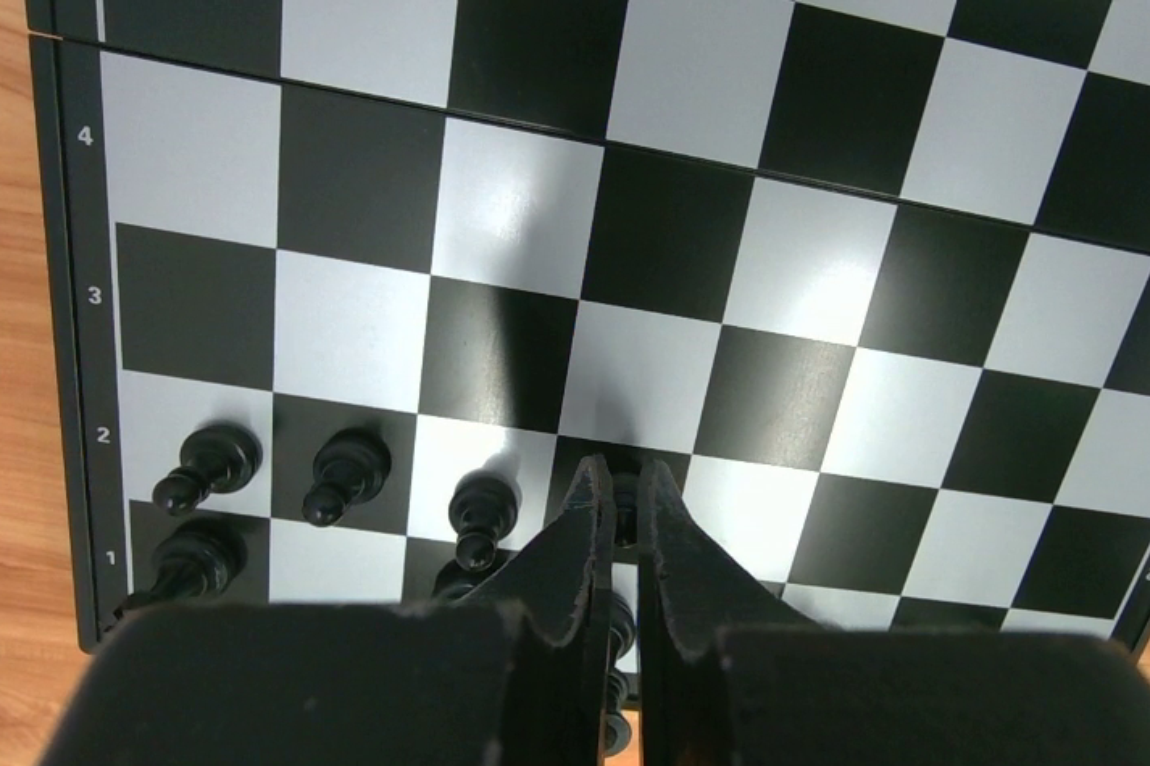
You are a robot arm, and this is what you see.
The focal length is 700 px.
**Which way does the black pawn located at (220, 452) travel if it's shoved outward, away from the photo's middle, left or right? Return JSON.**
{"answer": "left"}

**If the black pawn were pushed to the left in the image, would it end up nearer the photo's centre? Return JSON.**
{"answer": "no"}

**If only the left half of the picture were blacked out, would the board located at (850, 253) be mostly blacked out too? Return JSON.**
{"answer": "no"}

